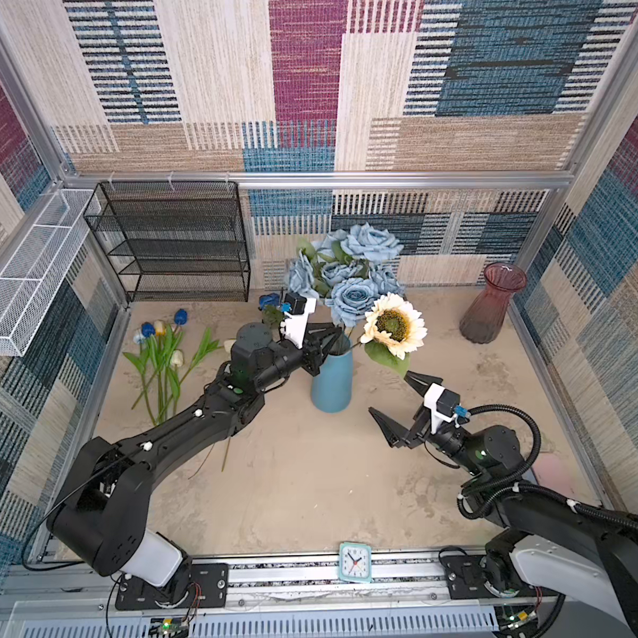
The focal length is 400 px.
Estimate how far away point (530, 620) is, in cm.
71.9
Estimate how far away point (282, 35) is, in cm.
75.2
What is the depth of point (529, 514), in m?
0.580
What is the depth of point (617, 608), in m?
0.476
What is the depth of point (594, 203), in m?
0.923
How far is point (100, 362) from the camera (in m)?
1.130
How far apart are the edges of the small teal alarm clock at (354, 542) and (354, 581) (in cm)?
6.5
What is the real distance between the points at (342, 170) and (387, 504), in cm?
77.0
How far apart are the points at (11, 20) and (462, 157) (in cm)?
95.0
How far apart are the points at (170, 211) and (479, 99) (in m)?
0.770
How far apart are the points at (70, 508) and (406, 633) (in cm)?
60.9
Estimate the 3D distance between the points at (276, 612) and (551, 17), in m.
1.201
